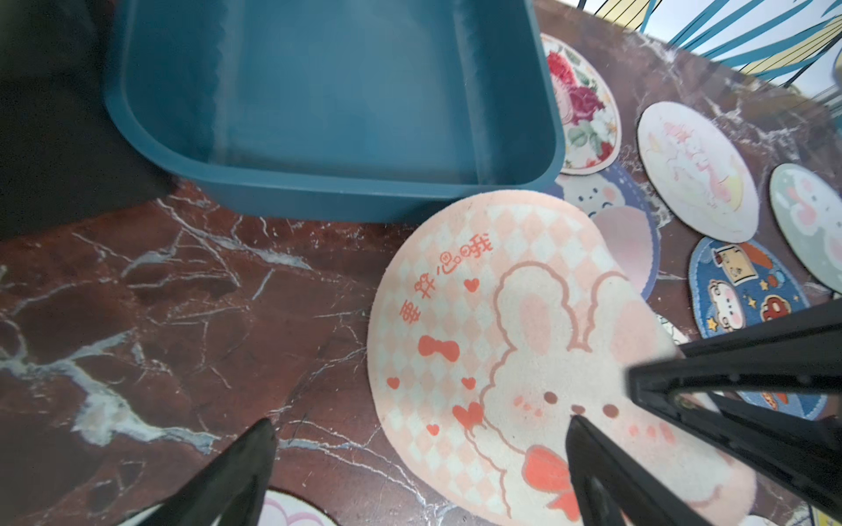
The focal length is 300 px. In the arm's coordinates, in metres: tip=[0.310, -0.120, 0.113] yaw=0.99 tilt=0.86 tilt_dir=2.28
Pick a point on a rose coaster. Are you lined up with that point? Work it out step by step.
Rose coaster: pixel (580, 104)
Spot straight below the gripper: (373, 402)
Offset right in the image ≈ 0.213 m
Offset up in the image ≈ 0.276 m
Image right, in the arm's axes = (cos(yaw), sin(yaw)) = (cos(0.99), sin(0.99)) = (0.549, 0.836)
Image up, in the arm's axes = (-sin(yaw), cos(yaw)) = (-0.836, 0.549)
Move = offset right · image right + offset up · image up = 0.213 · (0.549, 0.836) + 0.276 · (-0.836, 0.549) = (-0.114, 0.330) m
New position = tip + move = (0.310, -0.120) + (-0.114, 0.330) = (0.196, 0.210) m
Length of the move = √((-0.114)² + 0.330²) = 0.349 m
Lined up (within 0.02 m)? 0.349 ≥ 0.02, so no
